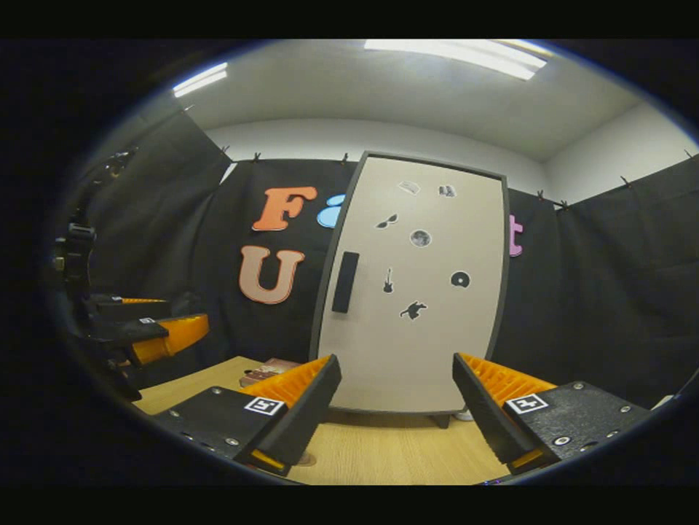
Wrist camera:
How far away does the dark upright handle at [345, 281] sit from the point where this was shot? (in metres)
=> In camera coordinates, the dark upright handle at [345, 281] has a depth of 0.367 m.
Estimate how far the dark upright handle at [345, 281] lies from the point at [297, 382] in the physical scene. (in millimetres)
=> From the point at [297, 382] to the dark upright handle at [345, 281] it is 264 mm.
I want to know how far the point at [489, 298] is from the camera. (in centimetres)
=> The estimated depth of the point at [489, 298] from the camera is 34.8 cm.
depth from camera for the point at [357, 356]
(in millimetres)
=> From where the picture was taken, the point at [357, 356] is about 346 mm away.
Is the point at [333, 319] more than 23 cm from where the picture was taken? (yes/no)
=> yes
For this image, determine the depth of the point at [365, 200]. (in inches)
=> The point at [365, 200] appears at a camera distance of 16.0 in.
